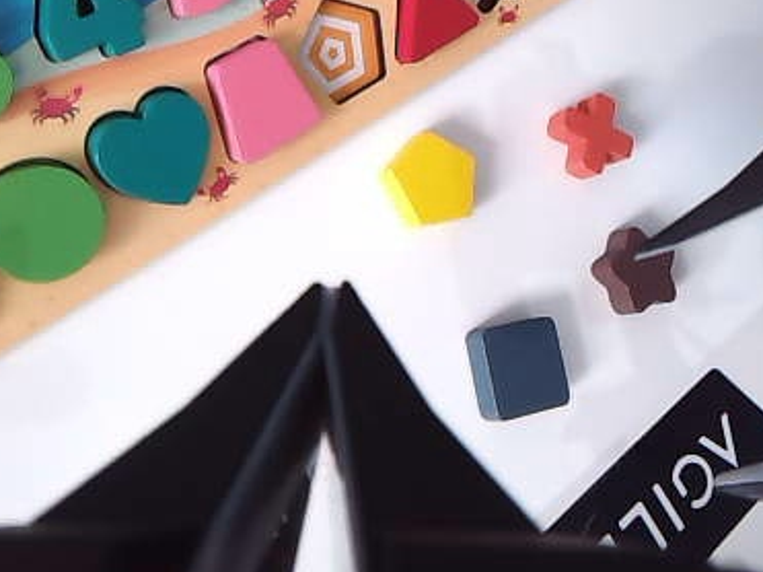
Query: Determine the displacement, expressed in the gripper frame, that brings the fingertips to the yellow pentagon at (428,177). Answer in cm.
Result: Right by 1.6 centimeters, then down by 7.2 centimeters, then forward by 18.4 centimeters
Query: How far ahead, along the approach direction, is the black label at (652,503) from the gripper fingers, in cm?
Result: 19.4 centimeters
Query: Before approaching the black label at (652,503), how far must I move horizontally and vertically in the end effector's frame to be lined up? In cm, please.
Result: Right by 11.9 centimeters, then down by 23.6 centimeters
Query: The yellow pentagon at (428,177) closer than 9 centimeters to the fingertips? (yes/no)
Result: No
